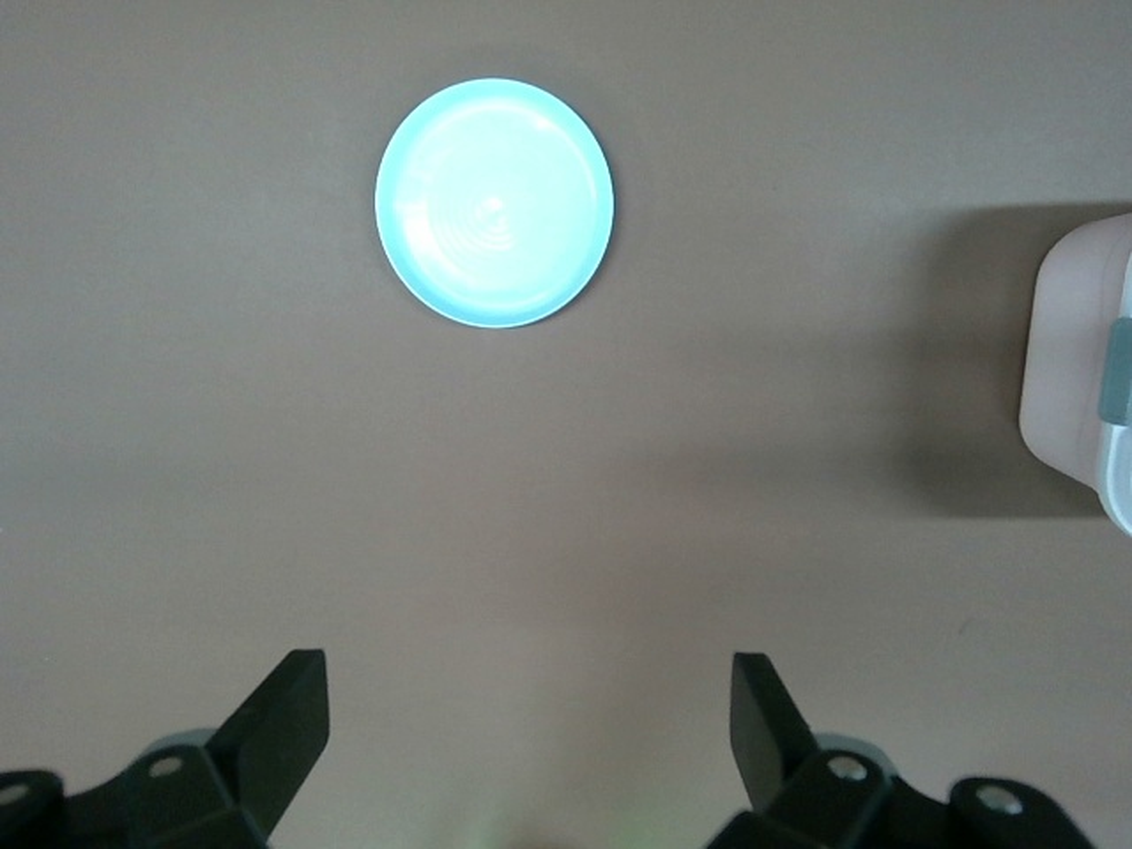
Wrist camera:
Measure the width of the blue plate near (492, 198) from the image. No need to be exact. Answer: 185 mm.
Estimate the camera's range to the blue plate near (492, 198). No need to be exact. Answer: 540 mm.
